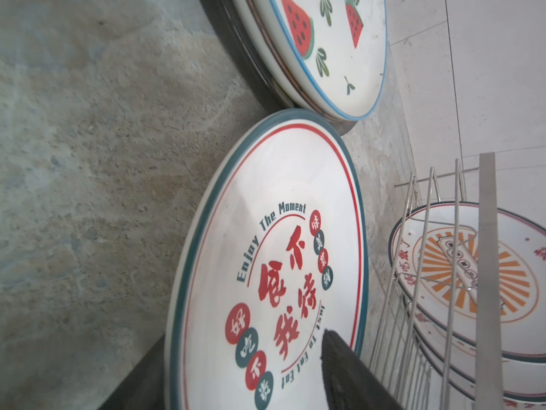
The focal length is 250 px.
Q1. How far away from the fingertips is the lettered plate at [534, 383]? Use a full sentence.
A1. The separation between the fingertips and the lettered plate at [534, 383] measures 15.0 inches.

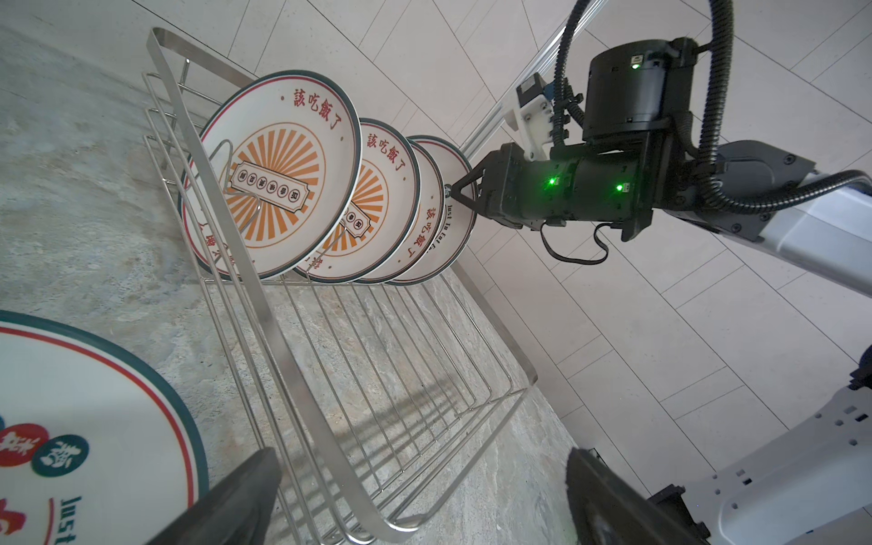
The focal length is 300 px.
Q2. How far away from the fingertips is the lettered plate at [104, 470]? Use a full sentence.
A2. The separation between the fingertips and the lettered plate at [104, 470] measures 6.8 inches.

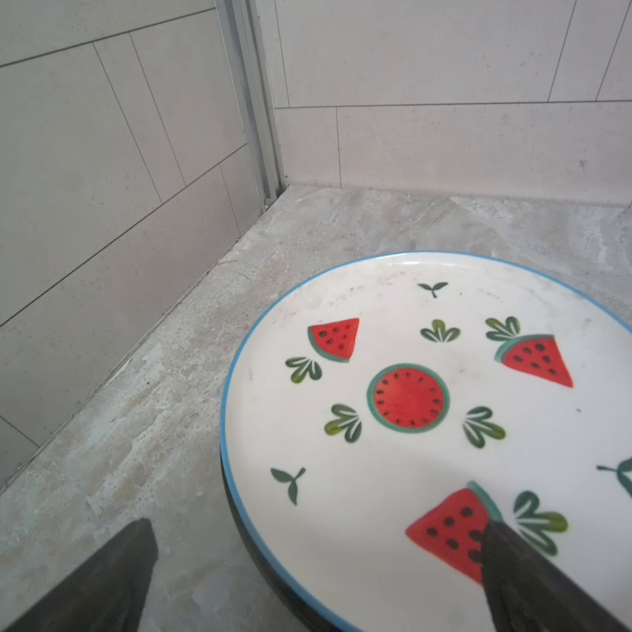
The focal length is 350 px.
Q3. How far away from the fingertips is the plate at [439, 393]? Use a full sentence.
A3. The separation between the fingertips and the plate at [439, 393] measures 4.3 inches.

